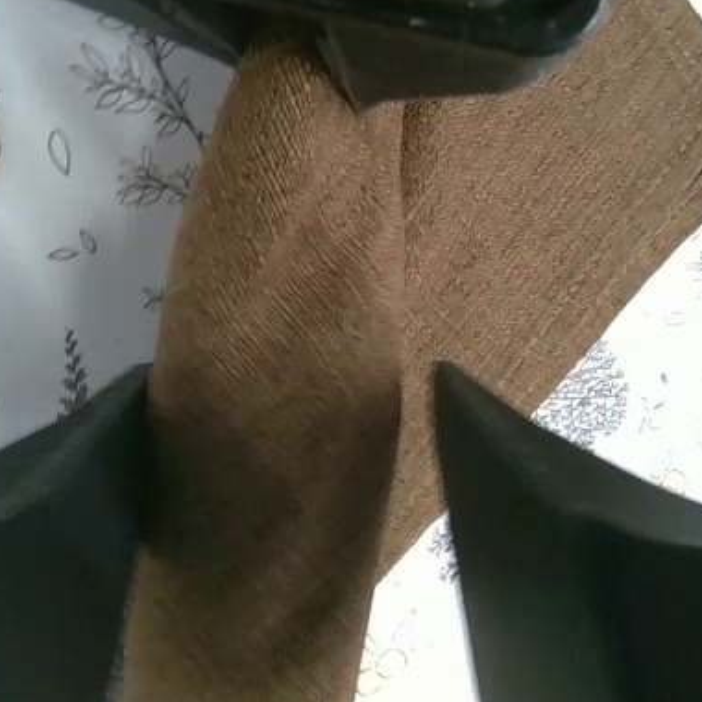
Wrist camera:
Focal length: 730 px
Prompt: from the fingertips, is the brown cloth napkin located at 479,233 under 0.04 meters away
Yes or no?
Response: No.

